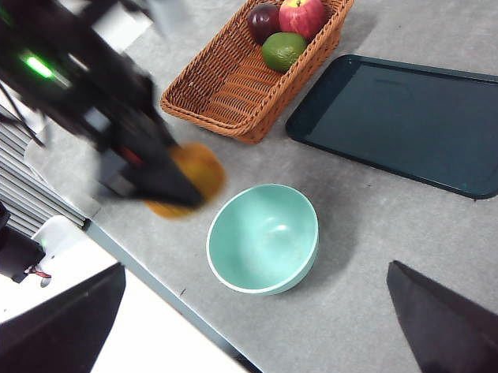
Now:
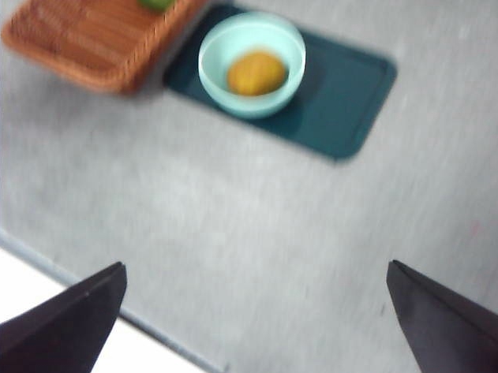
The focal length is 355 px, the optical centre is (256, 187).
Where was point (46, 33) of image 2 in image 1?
[193, 100]
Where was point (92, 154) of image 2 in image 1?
[221, 196]
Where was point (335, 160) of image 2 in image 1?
[475, 198]
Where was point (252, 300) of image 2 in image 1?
[376, 352]
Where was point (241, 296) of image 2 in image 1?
[363, 347]
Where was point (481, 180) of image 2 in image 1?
out of view
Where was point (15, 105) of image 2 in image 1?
hidden
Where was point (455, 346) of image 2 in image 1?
on the gripper
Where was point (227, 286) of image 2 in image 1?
[346, 333]
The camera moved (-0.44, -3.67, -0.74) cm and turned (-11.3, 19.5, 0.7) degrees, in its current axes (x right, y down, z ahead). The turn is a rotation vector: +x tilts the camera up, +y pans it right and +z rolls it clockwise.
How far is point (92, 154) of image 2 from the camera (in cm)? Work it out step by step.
Match in image 1: (221, 196)
Lens distortion: small
Without the rotation = (221, 196) rotated by (11.3, -19.5, -0.7) degrees = (87, 123)
Shift in y = 123 − 154 = -31 px
Pixels from centre = 123 − 187 = -64 px
Depth = (focal length × move down − pixels from centre × move ahead) ÷ shift = (355 × (-3.67) − (-64) × (-0.74)) ÷ (-31) = (-1302.85 − 47.36) ÷ (-31) = -1350.21 ÷ (-31) = 43.6 cm
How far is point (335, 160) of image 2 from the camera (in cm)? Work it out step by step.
Match in image 1: (475, 198)
Lens distortion: small
Without the rotation = (475, 198) rotated by (11.3, -19.5, -0.7) degrees = (334, 128)
Shift in y = 128 − 160 = -32 px
Pixels from centre = 128 − 187 = -59 px
Depth = (focal length × move down − pixels from centre × move ahead) ÷ shift = (355 × (-3.67) − (-59) × (-0.74)) ÷ (-32) = (-1302.85 − 43.66) ÷ (-32) = -1346.51 ÷ (-32) = 42.1 cm
